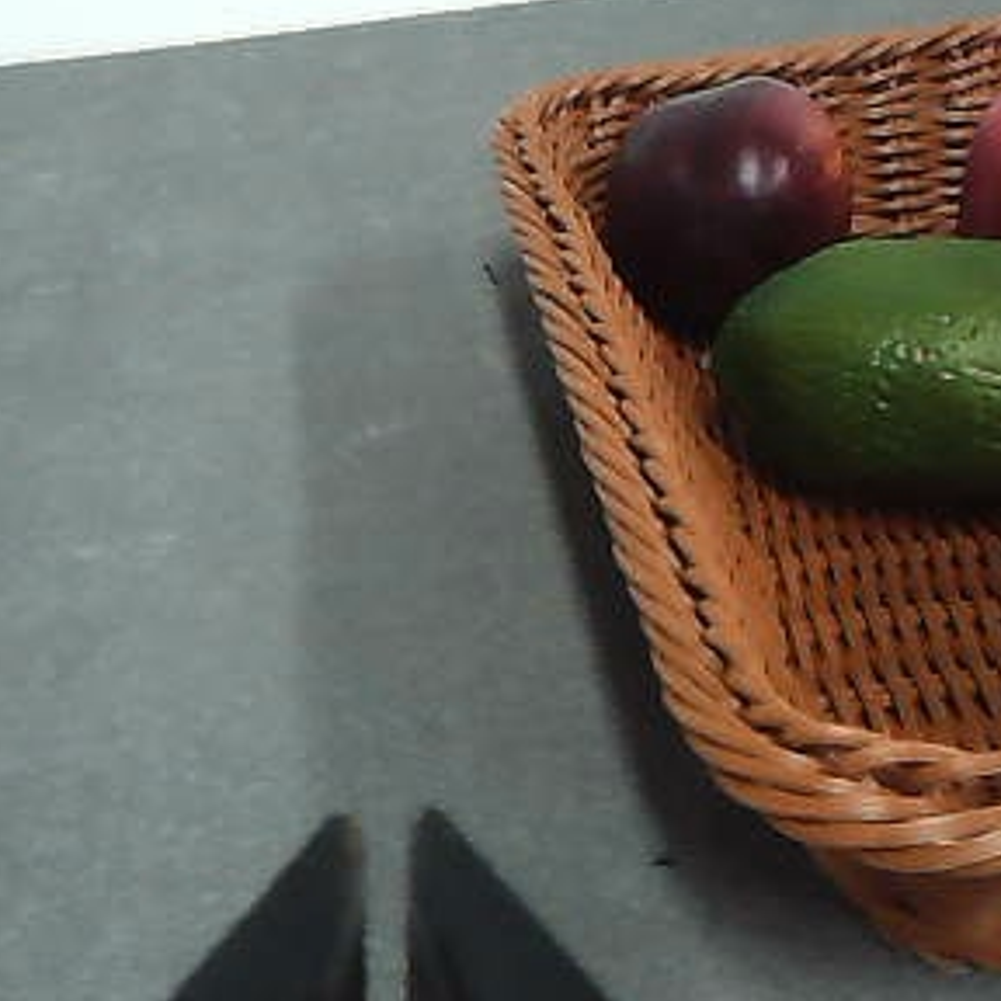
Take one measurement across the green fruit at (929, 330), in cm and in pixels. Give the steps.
Physical span: about 5.5 cm
Opposite edges: (929, 238), (929, 502)
Span in pixels = 502 - 238 = 264 px
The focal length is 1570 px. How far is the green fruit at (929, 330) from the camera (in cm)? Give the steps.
Distance = focal length * physical span / span in pixels = 1570 * 5.5 / 264 = 32.7 cm
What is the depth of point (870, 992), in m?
0.250
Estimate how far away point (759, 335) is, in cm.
33.5
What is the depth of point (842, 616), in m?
0.313
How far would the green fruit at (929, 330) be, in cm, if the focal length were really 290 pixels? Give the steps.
Distance = focal length * physical span / span in pixels = 290 * 5.5 / 264 = 6.0 cm
